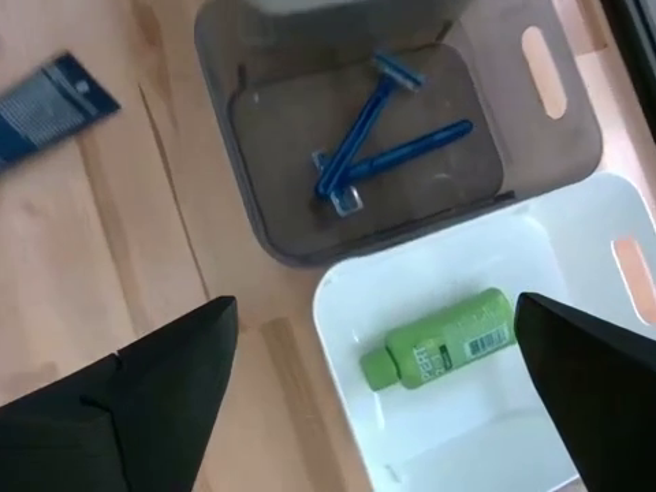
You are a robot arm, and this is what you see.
To spot the grey bin at pixel column 566, row 137 near the end of an edge-to-edge sweep of the photo, should the sweep begin at the right or left edge? Answer: left
If x were measured leftward from the right edge, which of the green bottle at pixel column 442, row 347 and the image centre would have the higher x, the object or the centre? Answer: the centre
Swinging the camera right or left: which one points it more at the green bottle at pixel column 442, row 347? Answer: right
